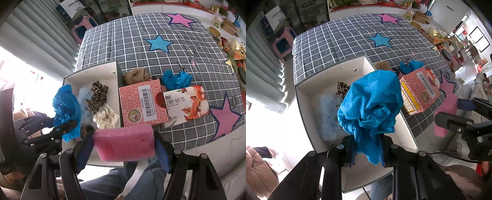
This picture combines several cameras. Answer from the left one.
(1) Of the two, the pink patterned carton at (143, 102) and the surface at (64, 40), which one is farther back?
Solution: the surface at (64, 40)
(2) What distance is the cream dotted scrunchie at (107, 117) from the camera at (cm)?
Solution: around 28.9 cm
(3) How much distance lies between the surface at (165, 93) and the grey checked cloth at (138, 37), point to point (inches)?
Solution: around 12.7 in
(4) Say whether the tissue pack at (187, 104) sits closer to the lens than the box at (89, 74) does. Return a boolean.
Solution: true
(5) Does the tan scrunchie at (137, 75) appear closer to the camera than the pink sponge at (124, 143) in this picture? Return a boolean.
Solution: false
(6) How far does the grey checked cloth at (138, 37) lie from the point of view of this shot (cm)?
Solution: around 39.5 cm
